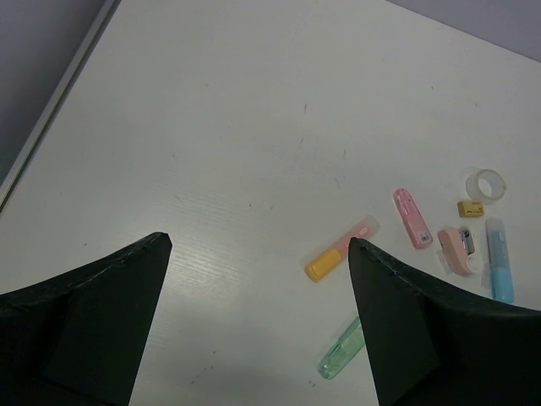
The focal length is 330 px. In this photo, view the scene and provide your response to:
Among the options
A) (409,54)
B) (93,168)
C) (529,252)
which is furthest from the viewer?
(409,54)

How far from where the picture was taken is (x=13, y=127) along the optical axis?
401 millimetres

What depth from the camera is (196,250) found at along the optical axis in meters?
0.393

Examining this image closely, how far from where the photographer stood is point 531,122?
0.552 m

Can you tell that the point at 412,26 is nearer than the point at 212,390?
No

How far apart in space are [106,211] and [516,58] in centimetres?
71.4

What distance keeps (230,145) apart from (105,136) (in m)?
0.155

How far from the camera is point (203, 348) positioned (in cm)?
36.5

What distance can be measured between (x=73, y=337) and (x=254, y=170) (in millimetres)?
363

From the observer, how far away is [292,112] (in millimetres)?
469

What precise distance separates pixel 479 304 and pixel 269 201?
1.170 ft

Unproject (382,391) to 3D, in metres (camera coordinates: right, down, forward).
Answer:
(0.036, 0.059, 0.104)

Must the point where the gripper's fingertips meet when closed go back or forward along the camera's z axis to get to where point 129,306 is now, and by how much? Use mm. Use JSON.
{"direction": "back", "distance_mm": 38}

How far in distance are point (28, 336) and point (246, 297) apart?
0.334 meters

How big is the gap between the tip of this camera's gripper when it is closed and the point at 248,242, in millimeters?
260

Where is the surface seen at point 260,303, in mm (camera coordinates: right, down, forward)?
(-11, 114, 390)

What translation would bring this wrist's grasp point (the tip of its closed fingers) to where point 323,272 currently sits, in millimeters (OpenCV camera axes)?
(70, 64, 250)

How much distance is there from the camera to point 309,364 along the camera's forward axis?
382 mm

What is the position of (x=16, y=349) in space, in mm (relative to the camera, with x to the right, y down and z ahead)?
(-49, 27, 63)

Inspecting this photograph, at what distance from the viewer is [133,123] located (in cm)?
42.1

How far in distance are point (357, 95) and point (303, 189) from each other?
180mm

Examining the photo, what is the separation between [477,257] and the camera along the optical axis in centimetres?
43.3

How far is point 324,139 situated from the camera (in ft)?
1.529

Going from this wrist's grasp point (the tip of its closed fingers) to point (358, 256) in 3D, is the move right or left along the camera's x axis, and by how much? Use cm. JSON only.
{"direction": "right", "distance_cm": 4.1}

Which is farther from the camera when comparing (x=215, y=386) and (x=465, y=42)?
(x=465, y=42)

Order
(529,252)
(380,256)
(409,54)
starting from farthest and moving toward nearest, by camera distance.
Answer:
(409,54), (529,252), (380,256)

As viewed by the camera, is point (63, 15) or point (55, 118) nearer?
point (55, 118)
